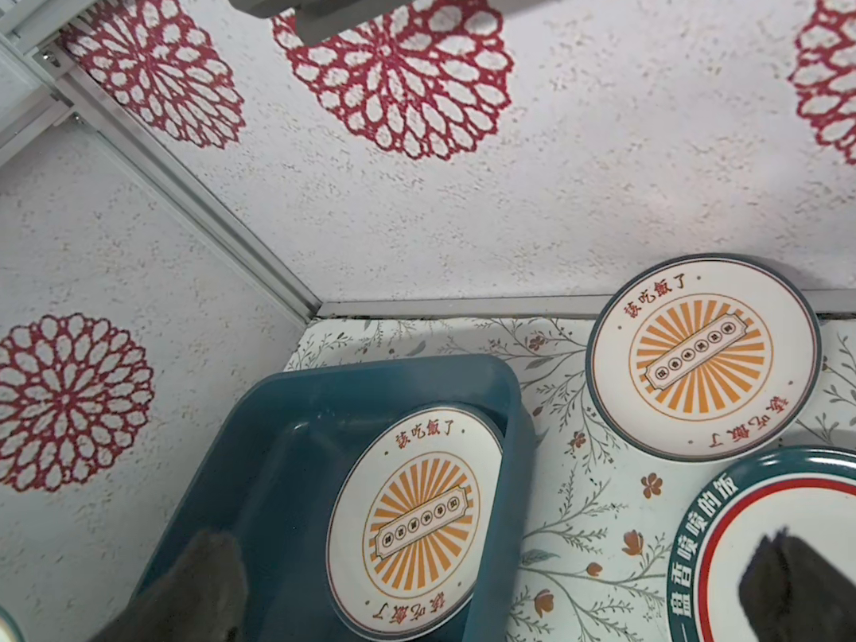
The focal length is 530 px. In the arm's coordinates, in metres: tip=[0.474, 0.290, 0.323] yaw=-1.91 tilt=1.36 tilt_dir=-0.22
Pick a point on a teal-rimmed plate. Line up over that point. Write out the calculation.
Teal-rimmed plate: at (848, 525)
Where the gripper would land: below the picture
Error right in the picture ≈ 0.079 m
Error up in the picture ≈ 0.106 m
Picture right, in the arm's axes = (cos(yaw), sin(yaw)) = (cos(-1.91), sin(-1.91)) = (-0.333, -0.943)
Picture up, in the arm's axes = (-sin(yaw), cos(yaw)) = (0.943, -0.333)
Move = error right * picture right + error up * picture up = 0.079 * (-0.333, -0.943) + 0.106 * (0.943, -0.333) = (0.074, -0.110) m
Goal = tip + move = (0.474, 0.290) + (0.074, -0.110) = (0.548, 0.180) m
Distance to move = sqrt(0.074^2 + (-0.110)^2) = 0.133 m
Already lined up (within 0.02 m)? 0.133 >= 0.02, so no
